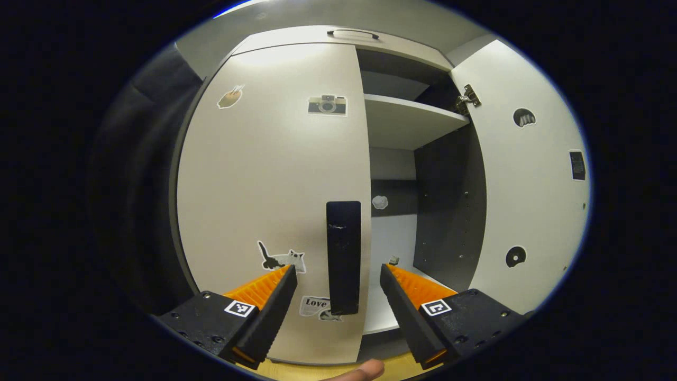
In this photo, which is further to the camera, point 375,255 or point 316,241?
point 375,255

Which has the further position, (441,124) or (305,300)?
(441,124)

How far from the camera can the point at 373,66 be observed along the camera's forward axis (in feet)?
0.907

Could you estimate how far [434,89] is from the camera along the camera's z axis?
0.310 m

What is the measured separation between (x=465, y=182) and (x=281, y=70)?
40.5 centimetres

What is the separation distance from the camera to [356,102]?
0.180 m

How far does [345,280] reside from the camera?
0.145 m

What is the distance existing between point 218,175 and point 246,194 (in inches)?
1.78

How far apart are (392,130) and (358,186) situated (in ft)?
0.836

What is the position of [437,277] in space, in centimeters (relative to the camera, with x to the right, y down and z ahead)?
(27.3, 26.1, 35.3)

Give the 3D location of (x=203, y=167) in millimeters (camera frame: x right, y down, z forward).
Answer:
(-161, -35, 152)

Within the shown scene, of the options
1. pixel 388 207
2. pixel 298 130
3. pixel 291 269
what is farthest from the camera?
pixel 388 207

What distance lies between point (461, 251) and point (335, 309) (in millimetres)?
309

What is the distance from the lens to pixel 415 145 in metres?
0.439

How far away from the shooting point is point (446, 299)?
0.206ft

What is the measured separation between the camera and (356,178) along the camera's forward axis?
17.5cm

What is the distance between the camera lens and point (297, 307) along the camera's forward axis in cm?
16.3

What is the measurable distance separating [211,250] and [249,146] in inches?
5.78

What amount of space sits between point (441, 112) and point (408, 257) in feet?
1.628

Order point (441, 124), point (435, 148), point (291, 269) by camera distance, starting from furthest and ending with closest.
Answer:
point (435, 148)
point (441, 124)
point (291, 269)

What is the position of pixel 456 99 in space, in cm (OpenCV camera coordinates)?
(25.3, -22.9, 24.0)

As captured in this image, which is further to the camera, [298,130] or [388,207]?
[388,207]

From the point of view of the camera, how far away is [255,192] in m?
0.161
